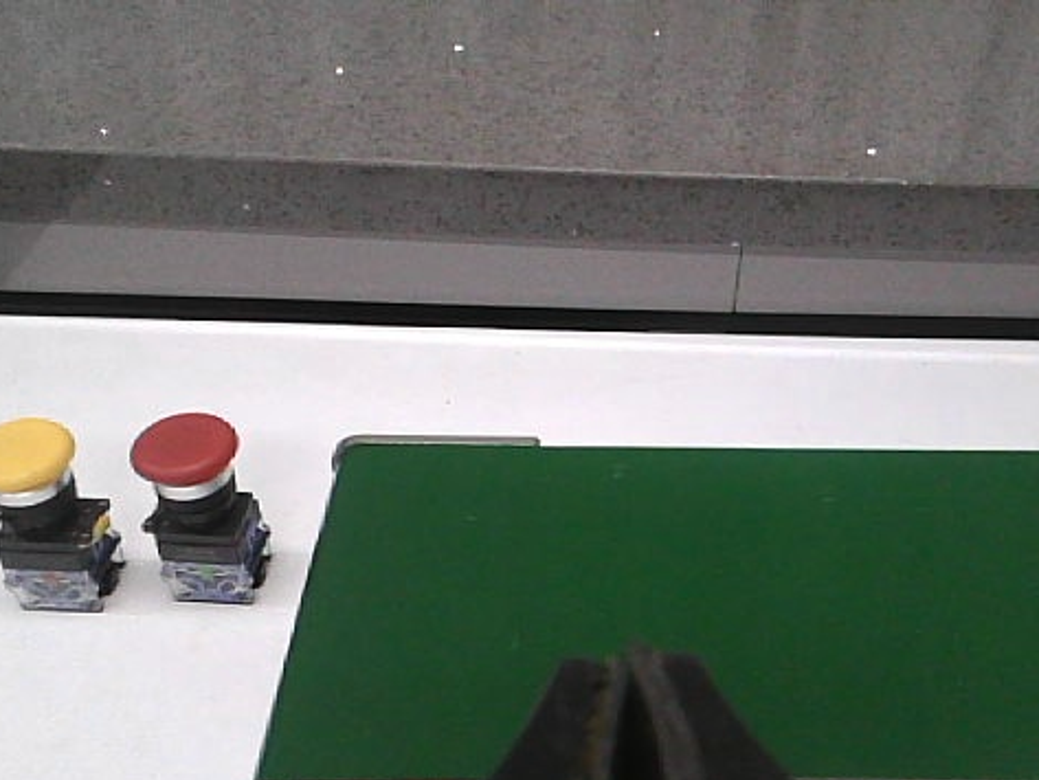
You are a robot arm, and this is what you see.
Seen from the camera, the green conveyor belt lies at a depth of 0.364 m.
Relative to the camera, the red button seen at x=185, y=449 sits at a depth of 0.404 m.
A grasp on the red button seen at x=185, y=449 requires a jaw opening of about 0.037 m.
